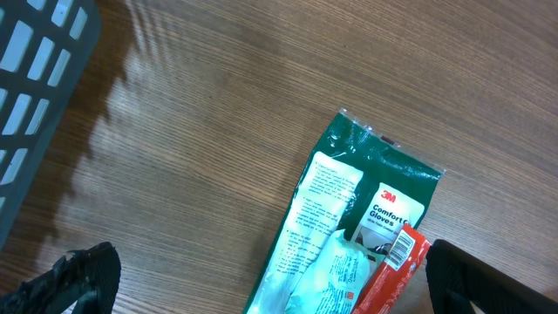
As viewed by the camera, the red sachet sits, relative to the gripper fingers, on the right.
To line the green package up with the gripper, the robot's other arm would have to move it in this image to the left.
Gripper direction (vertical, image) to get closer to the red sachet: down.
